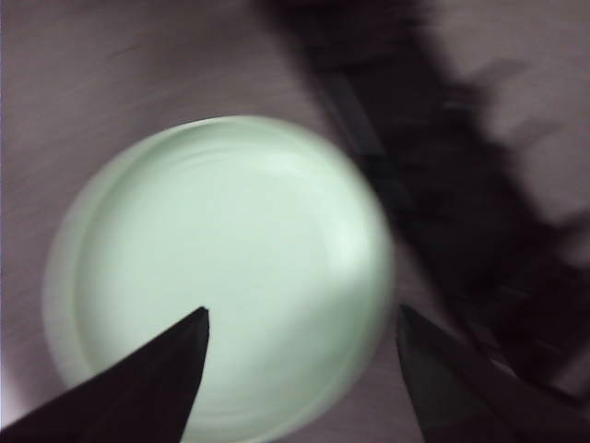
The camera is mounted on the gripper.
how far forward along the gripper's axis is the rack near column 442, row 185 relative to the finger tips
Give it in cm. 20.7 cm
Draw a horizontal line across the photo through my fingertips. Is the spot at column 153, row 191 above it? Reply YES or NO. YES
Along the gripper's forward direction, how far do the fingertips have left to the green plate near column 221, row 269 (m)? 0.149 m
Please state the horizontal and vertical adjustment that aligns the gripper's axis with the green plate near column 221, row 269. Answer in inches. left 2.2 in, down 2.4 in
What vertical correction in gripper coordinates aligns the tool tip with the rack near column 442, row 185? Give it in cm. down 2.0 cm
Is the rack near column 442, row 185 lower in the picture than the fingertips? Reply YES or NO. NO
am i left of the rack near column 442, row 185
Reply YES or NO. YES
